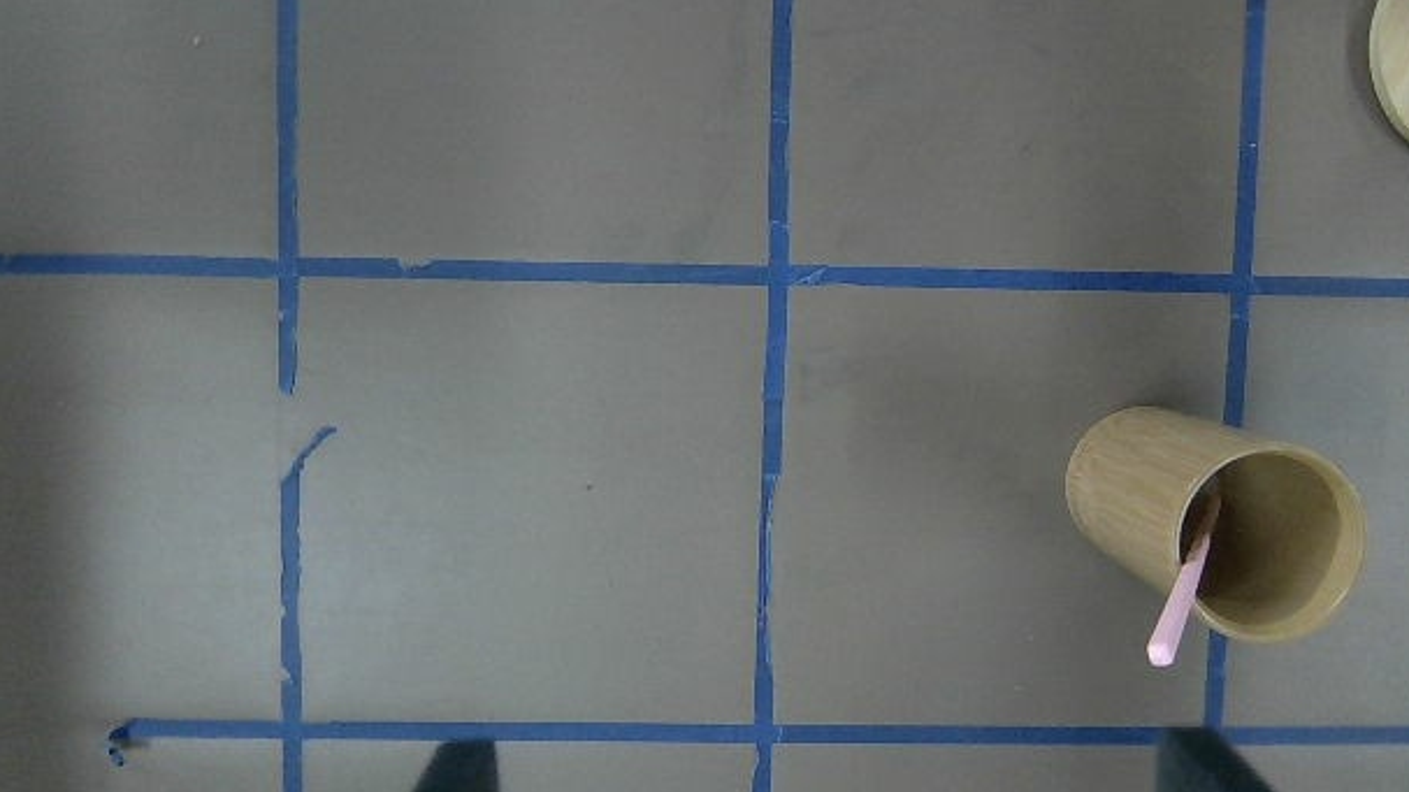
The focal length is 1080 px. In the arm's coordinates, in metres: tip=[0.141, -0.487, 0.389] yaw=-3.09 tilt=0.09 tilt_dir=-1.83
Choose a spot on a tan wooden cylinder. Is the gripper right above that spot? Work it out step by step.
Tan wooden cylinder: at (1284, 560)
Spot straight below the gripper: (746, 460)
Offset right in the image ~ 0.230 m
Offset up in the image ~ -0.041 m
Image right, in the arm's axes = (cos(yaw), sin(yaw)) = (cos(-3.09), sin(-3.09)) = (-0.999, -0.052)
Image up, in the arm's axes = (-sin(yaw), cos(yaw)) = (0.052, -0.999)
Move = offset right * image right + offset up * image up = 0.230 * (-0.999, -0.052) + (-0.041) * (0.052, -0.999) = (-0.232, 0.029) m
New position = tip + move = (0.141, -0.487) + (-0.232, 0.029) = (-0.091, -0.458) m
Distance to move = sqrt((-0.232)**2 + 0.029**2) = 0.234 m
Lined up (within 0.02 m)? 0.234 >= 0.02, so no
